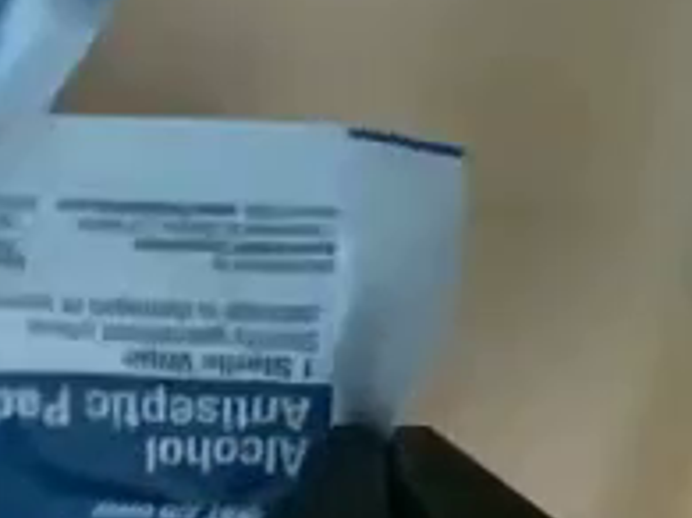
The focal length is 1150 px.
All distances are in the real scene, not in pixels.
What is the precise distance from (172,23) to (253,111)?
0.035ft

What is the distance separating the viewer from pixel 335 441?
10.1 centimetres

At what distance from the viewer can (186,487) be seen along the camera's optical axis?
107mm

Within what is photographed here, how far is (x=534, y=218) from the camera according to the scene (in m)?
0.113

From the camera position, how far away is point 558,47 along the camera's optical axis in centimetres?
10.7

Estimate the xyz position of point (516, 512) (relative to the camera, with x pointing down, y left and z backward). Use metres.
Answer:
(0.019, -0.013, -0.085)

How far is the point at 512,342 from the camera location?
4.67 inches

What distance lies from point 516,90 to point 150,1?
0.034 meters

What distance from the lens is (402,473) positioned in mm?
93

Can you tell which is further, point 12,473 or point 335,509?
point 12,473

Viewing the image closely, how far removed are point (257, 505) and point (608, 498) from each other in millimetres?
43

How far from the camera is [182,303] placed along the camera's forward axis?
10.2 cm

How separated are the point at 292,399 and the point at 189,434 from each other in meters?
0.010

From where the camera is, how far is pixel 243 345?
10.3 centimetres

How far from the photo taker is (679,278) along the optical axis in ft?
0.392

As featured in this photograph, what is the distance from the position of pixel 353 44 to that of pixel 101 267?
30 mm

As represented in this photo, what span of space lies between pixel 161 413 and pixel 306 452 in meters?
0.014

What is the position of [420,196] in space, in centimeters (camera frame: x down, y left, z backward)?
(-0.5, -0.7, -10.4)

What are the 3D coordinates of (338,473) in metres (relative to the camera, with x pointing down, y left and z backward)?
(0.017, 0.001, -0.092)
